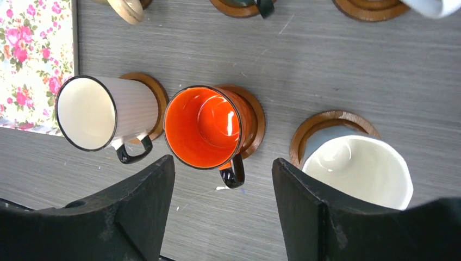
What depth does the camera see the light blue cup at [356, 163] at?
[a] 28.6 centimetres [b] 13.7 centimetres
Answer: [a] 28.6 centimetres
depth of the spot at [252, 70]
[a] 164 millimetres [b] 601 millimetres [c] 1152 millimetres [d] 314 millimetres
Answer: [d] 314 millimetres
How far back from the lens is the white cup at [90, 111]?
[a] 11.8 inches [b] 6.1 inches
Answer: [a] 11.8 inches
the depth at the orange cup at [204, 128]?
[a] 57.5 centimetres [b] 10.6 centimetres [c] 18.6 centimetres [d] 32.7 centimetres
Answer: [d] 32.7 centimetres
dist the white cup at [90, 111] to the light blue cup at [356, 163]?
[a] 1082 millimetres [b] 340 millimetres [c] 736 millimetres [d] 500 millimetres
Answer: [b] 340 millimetres
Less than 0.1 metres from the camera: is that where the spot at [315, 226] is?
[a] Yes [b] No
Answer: [a] Yes
